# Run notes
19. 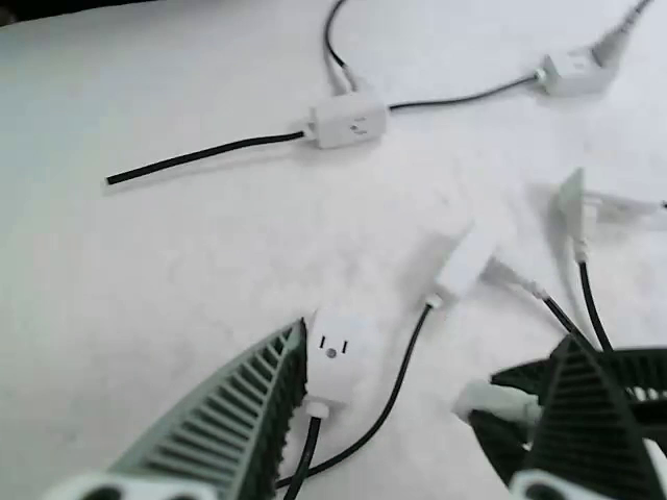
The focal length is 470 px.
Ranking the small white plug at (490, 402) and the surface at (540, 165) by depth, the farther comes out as the surface at (540, 165).
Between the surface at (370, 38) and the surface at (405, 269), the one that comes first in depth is the surface at (405, 269).
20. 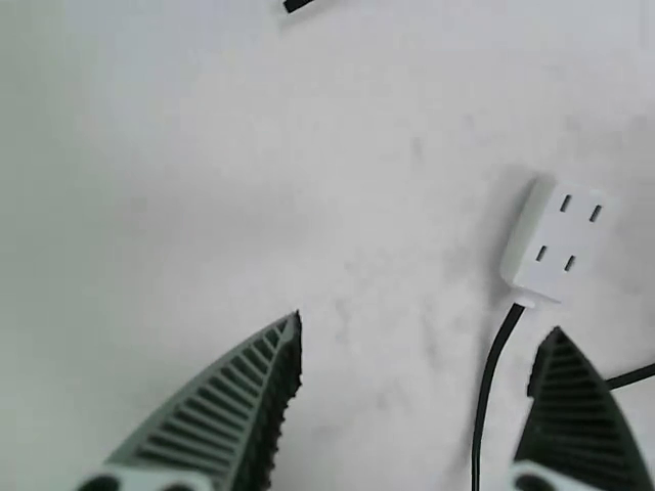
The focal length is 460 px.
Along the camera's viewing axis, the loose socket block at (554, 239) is 18.1 centimeters out.
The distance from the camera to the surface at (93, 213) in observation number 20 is 20.2 centimeters.
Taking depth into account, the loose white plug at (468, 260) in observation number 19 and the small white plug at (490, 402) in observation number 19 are 14.5 centimeters apart.
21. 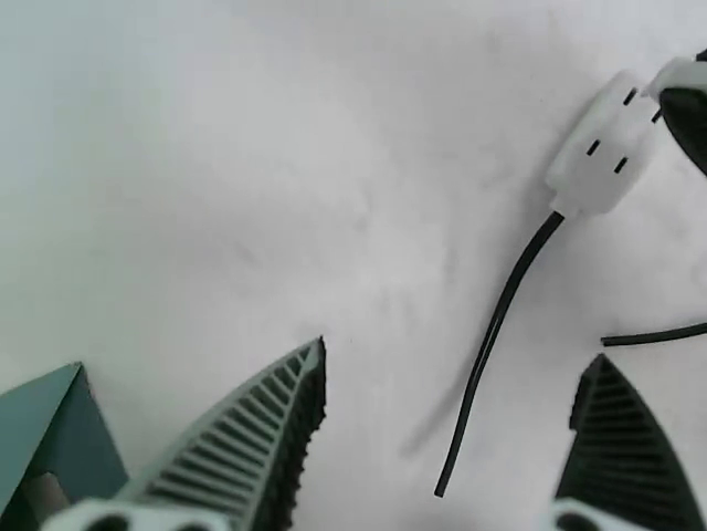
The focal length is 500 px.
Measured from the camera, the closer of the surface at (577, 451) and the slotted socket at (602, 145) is the surface at (577, 451).
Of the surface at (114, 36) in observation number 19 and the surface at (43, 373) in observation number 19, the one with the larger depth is the surface at (114, 36) in observation number 19.
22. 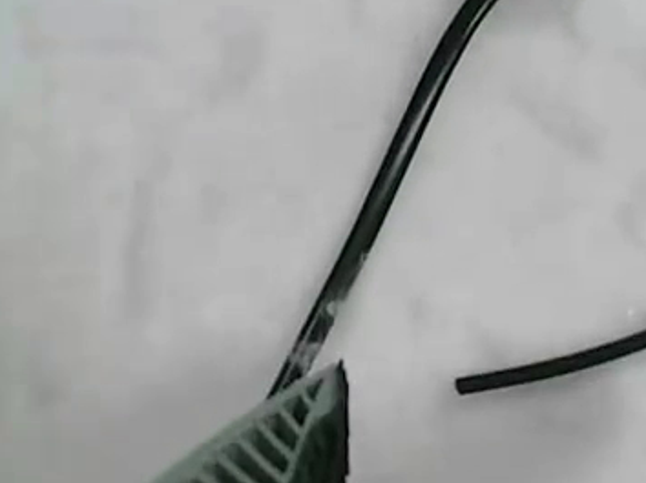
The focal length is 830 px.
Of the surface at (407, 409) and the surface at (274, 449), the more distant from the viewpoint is the surface at (407, 409).
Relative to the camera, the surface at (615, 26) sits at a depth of 14.6 centimeters.
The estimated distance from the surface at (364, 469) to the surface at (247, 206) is 5.0 centimeters.
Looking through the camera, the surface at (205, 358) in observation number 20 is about 22.1 centimeters away.
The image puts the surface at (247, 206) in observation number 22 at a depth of 15.1 centimeters.
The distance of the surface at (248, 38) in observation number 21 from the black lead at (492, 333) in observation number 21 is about 15.6 centimeters.
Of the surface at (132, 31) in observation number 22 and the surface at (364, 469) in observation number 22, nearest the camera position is the surface at (364, 469) in observation number 22.
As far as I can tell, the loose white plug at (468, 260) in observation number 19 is 26.3 centimeters from the camera.
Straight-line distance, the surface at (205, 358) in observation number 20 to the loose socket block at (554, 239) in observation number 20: 16.0 centimeters.
